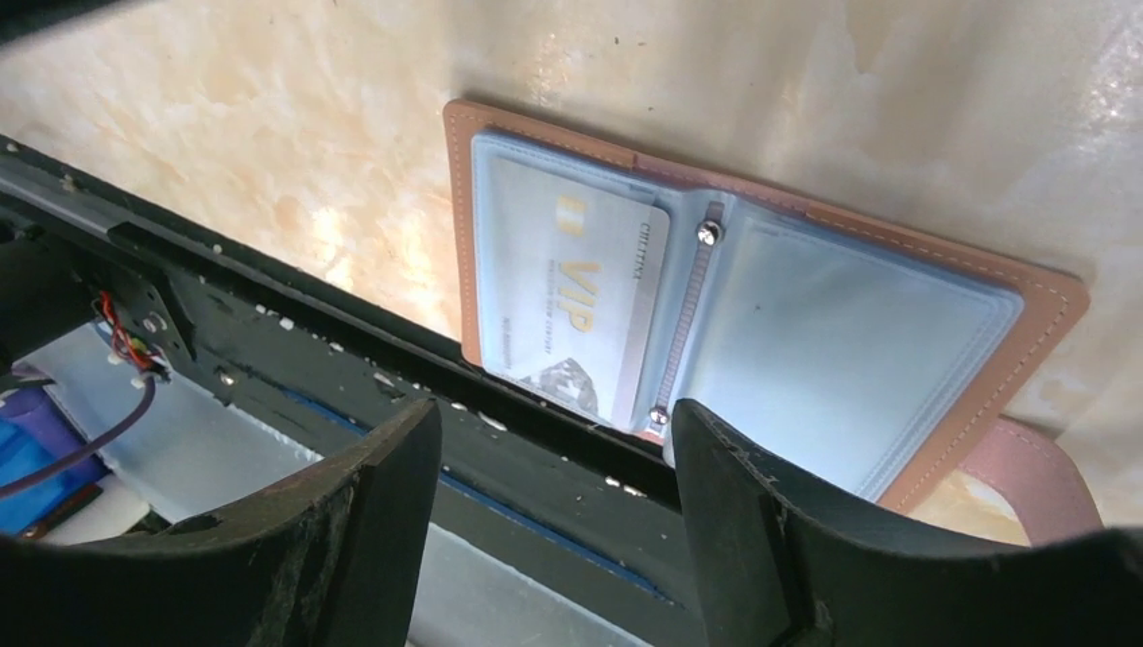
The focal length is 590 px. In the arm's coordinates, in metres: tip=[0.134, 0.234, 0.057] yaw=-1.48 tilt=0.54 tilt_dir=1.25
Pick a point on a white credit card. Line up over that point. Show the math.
White credit card: pixel (573, 248)
Going straight down, the gripper lands at: (619, 327)
Error right in the picture ≈ -0.015 m
Error up in the picture ≈ 0.023 m
Picture right, in the arm's axes = (cos(yaw), sin(yaw)) = (cos(-1.48), sin(-1.48)) = (0.091, -0.996)
Picture up, in the arm's axes = (-sin(yaw), cos(yaw)) = (0.996, 0.091)
Move = error right × picture right + error up × picture up = -0.015 × (0.091, -0.996) + 0.023 × (0.996, 0.091) = (0.022, 0.017) m
Target = tip + move = (0.134, 0.234) + (0.022, 0.017) = (0.156, 0.251) m
Length of the move = √(0.022² + 0.017²) = 0.028 m
Lined up to begin with (within 0.02 m)? 0.028 ≥ 0.02, so no
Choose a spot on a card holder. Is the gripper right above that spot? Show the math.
Card holder: pixel (839, 326)
Going straight down, the gripper lands at: (619, 327)
Error right in the picture ≈ 0.057 m
Error up in the picture ≈ 0.022 m
Picture right, in the arm's axes = (cos(yaw), sin(yaw)) = (cos(-1.48), sin(-1.48)) = (0.091, -0.996)
Picture up, in the arm's axes = (-sin(yaw), cos(yaw)) = (0.996, 0.091)
Move = error right × picture right + error up × picture up = 0.057 × (0.091, -0.996) + 0.022 × (0.996, 0.091) = (0.027, -0.055) m
Target = tip + move = (0.134, 0.234) + (0.027, -0.055) = (0.161, 0.179) m
Length of the move = √(0.027² + (-0.055)²) = 0.061 m
Lined up (within 0.02 m)? 0.061 ≥ 0.02, so no
